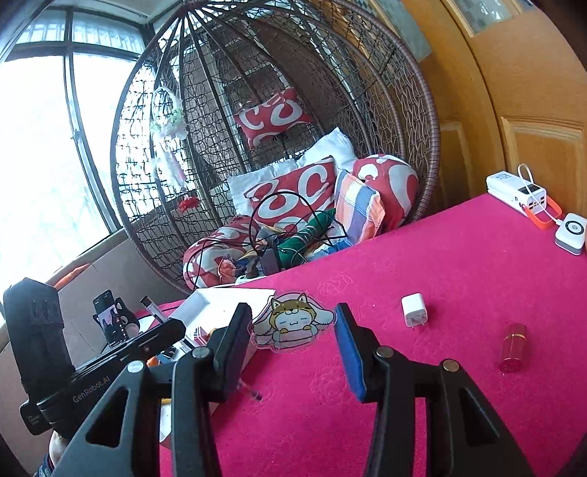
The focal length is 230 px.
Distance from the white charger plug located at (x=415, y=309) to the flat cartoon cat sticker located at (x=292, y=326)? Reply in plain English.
The straight-line distance between the flat cartoon cat sticker located at (x=292, y=326) and the white charger plug located at (x=415, y=309) is 17.7 centimetres.
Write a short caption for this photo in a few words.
Gripper holding a cartoon cutout over pink cloth
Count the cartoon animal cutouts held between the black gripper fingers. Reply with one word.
One
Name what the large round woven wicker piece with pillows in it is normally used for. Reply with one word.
Sitting
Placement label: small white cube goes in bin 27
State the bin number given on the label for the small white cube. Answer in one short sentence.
The small white cube goes in bin 27.
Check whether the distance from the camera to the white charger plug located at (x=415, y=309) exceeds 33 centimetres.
nope
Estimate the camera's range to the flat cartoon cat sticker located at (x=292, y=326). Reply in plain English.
The depth at the flat cartoon cat sticker located at (x=292, y=326) is 11.1 centimetres.
